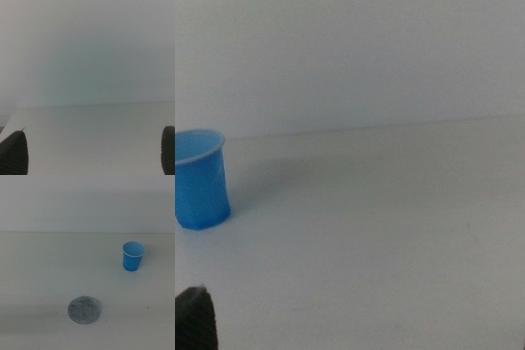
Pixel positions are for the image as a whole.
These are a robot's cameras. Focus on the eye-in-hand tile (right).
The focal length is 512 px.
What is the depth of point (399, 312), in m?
0.351
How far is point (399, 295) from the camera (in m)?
0.365
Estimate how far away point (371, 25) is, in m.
0.582
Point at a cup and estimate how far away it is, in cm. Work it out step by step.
Position in the image: (191, 181)
Opposite edges: (181, 132), (191, 229)
Apparent size = √((191 - 181)² + (229 - 132)²) = 98 px
True size ≈ 9.3 cm
Distance = focal length × true size / apparent size = 512 × 9.3 / 98 = 48.6 cm
